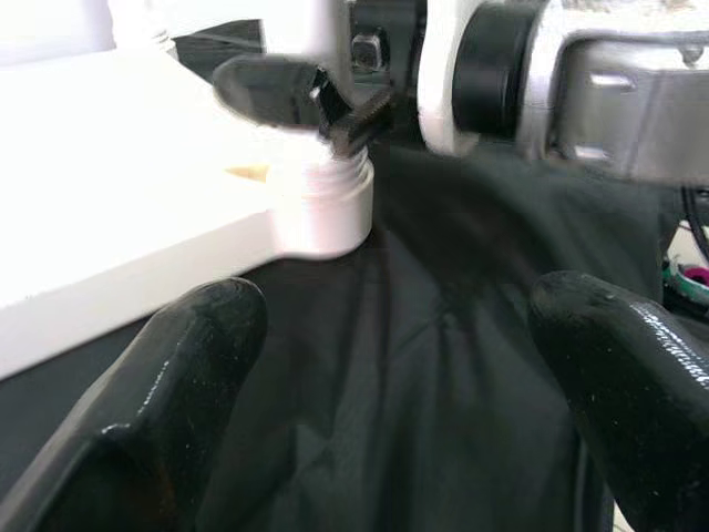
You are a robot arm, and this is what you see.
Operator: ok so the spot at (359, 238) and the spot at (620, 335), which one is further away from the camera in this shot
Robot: The spot at (359, 238)
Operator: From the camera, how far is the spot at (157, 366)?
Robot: 6.5cm
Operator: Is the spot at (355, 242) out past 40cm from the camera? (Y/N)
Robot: N
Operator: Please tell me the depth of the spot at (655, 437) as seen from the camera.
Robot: 6.4cm
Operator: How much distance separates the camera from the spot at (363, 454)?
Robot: 16.2cm
